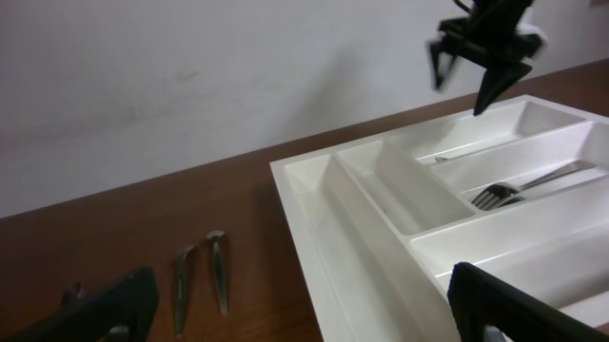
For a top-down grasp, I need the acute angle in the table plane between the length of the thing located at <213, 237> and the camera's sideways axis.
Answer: Roughly 76°
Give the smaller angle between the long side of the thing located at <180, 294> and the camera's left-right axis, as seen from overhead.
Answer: Roughly 77°
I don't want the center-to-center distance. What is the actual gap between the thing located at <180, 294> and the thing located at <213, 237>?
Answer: Roughly 2 cm
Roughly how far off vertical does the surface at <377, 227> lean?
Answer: Roughly 13°
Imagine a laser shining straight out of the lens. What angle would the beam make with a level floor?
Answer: Roughly 29°
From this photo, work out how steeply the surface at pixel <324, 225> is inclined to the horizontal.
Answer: Roughly 1°
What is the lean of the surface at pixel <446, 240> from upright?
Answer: Roughly 8°
